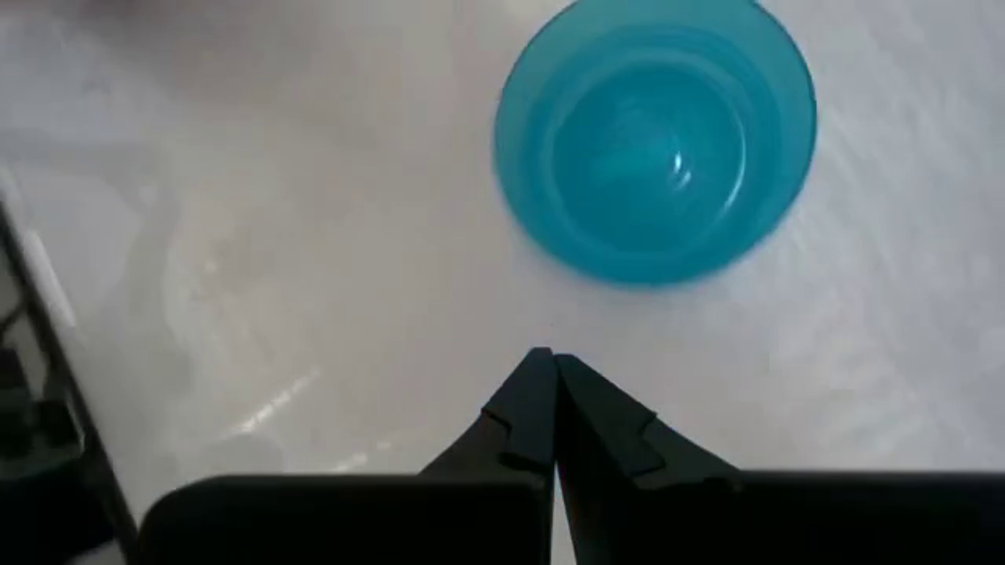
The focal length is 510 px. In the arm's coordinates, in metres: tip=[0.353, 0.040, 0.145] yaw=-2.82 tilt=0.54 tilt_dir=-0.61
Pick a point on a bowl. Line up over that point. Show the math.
Bowl: at (655, 138)
Where the gripper would land: (623, 342)
Error right in the picture ≈ 0.016 m
Error up in the picture ≈ 0.096 m
Picture right, in the arm's axes = (cos(yaw), sin(yaw)) = (cos(-2.82), sin(-2.82)) = (-0.949, -0.316)
Picture up, in the arm's axes = (-sin(yaw), cos(yaw)) = (0.316, -0.949)
Move = error right · picture right + error up · picture up = 0.016 · (-0.949, -0.316) + 0.096 · (0.316, -0.949) = (0.015, -0.096) m
New position = tip + move = (0.353, 0.040) + (0.015, -0.096) = (0.368, -0.056) m
Length of the move = √(0.015² + (-0.096)²) = 0.097 m
Already lined up (within 0.02 m)? 0.097 ≥ 0.02, so no
